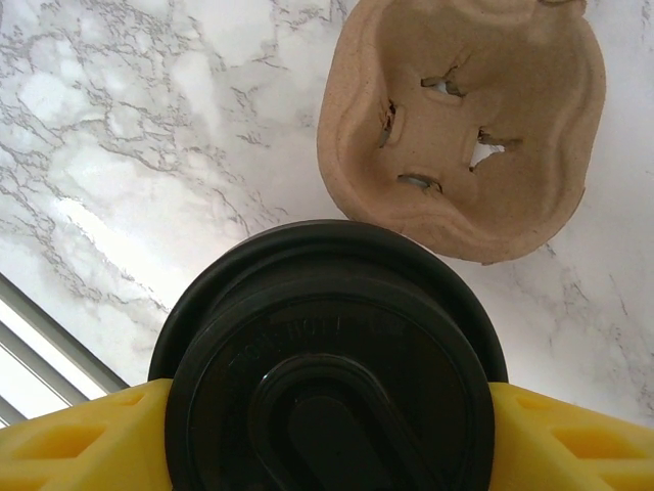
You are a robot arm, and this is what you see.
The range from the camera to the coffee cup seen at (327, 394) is 3.1 in.
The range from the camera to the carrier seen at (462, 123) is 7.6 in.
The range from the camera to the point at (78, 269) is 8.1 in.
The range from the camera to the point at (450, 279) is 3.7 in.
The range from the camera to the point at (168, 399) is 3.3 in.
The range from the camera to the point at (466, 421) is 3.2 in.
